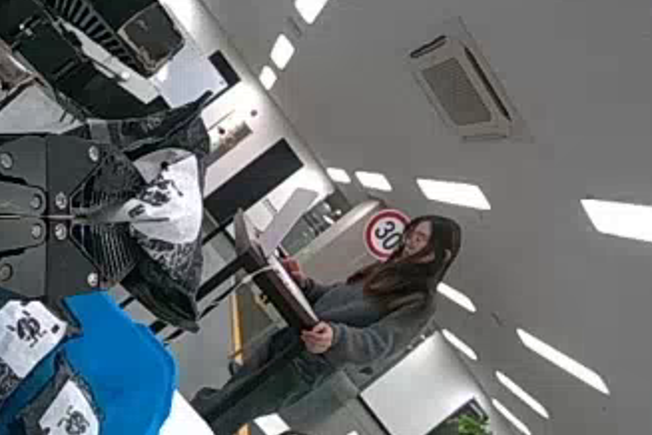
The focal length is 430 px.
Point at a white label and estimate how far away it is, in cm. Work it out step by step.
Pixel: (20, 334)
Edges: (0, 311), (44, 354)
Span in the image = √((44 − 0)² + (354 − 311)²) = 62 px
Real span ≈ 5.3 cm
Depth = focal length × real span / span in the image = 430 × 5.3 / 62 = 36.8 cm
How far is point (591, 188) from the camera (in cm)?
271.0
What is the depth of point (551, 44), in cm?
231.9
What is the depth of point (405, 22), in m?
3.272
